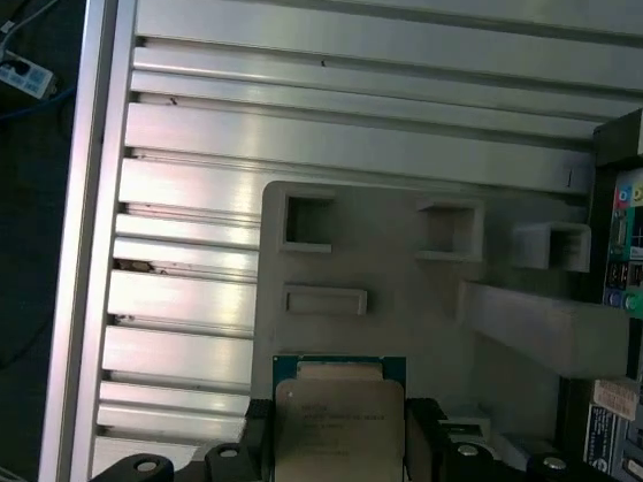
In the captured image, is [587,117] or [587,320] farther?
[587,117]

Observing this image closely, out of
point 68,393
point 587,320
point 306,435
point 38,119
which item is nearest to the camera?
point 306,435

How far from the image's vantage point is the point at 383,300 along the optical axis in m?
0.316

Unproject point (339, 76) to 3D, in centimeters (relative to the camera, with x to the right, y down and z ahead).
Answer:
(1.3, -11.6, 32.1)

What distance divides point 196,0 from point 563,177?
0.947 feet

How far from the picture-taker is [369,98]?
321 mm

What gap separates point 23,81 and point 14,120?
0.315 ft

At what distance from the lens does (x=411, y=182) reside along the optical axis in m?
0.323

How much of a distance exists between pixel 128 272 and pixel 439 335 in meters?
0.222

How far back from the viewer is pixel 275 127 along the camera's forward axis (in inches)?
12.55

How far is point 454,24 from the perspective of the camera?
1.074 feet

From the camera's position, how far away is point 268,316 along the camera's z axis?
0.311 m

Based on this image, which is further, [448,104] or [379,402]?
[448,104]

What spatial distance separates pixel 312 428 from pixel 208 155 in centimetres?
22.2

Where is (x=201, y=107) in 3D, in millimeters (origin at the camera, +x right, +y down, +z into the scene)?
(-84, -94, 318)

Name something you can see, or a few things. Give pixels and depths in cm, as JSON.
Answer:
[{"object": "grey plastic fixture", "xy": [405, 295], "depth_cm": 31.6}, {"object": "cpu", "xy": [338, 433], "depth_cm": 14.7}, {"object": "slatted metal counter", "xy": [347, 143], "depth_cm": 32.1}]

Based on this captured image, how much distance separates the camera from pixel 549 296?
0.323 m

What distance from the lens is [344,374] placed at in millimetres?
151
